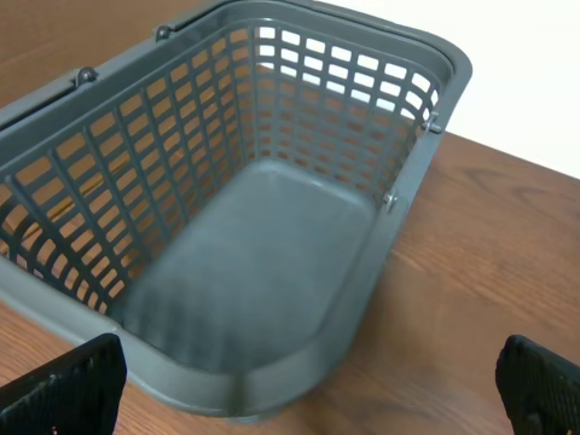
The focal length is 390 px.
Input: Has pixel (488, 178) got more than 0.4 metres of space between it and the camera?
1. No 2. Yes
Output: 2
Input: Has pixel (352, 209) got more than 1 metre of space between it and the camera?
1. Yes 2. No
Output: 2
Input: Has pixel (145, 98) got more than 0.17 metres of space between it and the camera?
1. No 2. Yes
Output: 2
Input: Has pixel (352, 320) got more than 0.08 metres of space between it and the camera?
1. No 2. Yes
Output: 2
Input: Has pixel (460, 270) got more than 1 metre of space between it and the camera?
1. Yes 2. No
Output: 2
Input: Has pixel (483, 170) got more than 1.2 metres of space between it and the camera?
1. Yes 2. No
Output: 2
